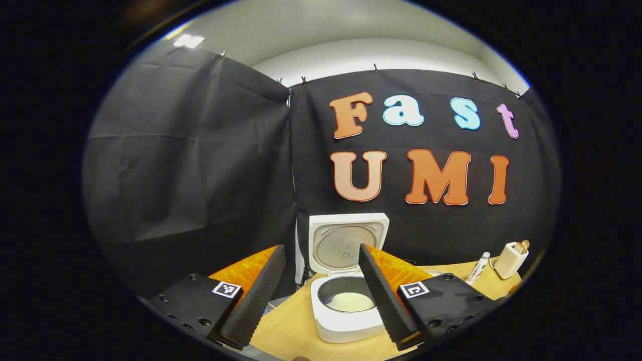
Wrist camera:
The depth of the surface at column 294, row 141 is 101 centimeters.
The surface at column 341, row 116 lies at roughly 87 centimeters from the camera.
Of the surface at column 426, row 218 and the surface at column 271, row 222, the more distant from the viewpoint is the surface at column 271, row 222.
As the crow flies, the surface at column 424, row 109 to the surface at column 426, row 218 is 64 centimeters.
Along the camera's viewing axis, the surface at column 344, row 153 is 88 centimeters out.
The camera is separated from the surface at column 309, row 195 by 101 centimeters.
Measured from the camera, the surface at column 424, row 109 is 64 centimeters away.
